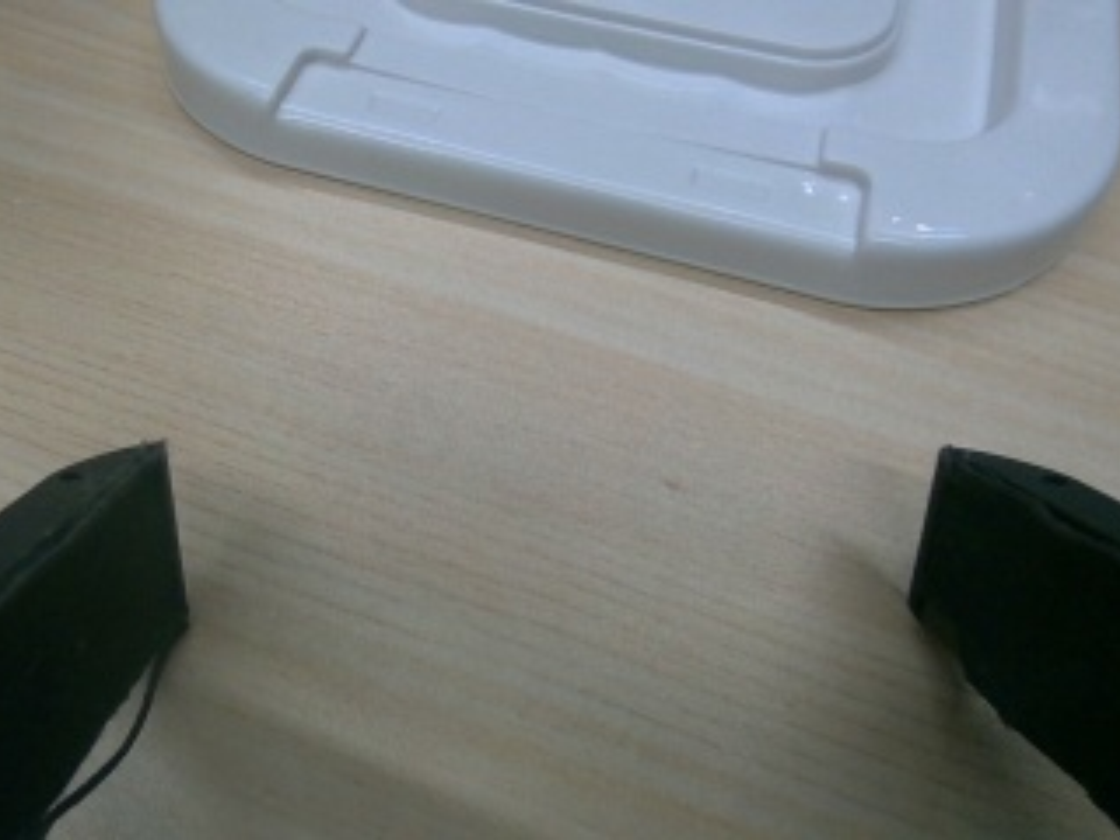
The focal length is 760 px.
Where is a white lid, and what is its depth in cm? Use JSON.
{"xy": [848, 148], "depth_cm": 11.7}
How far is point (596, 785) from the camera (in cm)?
8.7
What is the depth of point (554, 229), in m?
0.123
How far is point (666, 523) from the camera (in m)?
0.101
